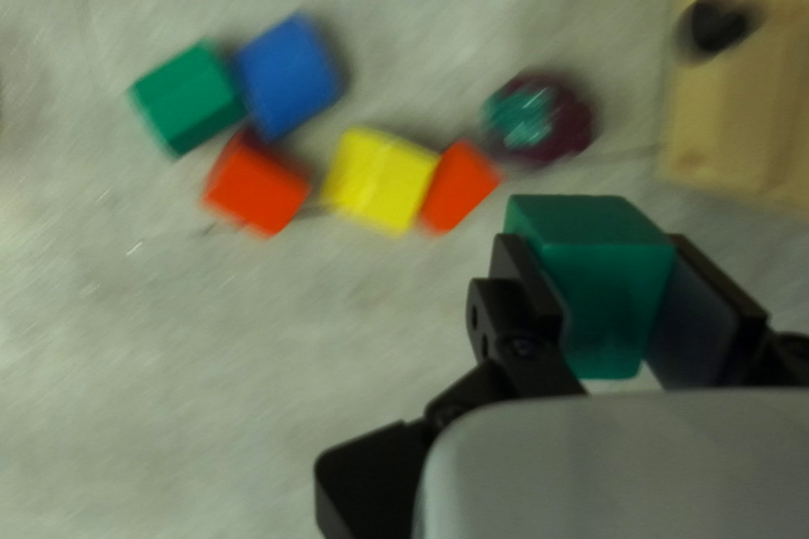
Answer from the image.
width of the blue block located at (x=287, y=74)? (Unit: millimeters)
approx. 46 millimeters
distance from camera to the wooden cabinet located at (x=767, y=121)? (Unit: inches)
approx. 11.8 inches
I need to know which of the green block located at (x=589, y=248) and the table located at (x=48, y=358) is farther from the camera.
the table
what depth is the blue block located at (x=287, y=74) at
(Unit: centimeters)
approx. 27.3 centimeters
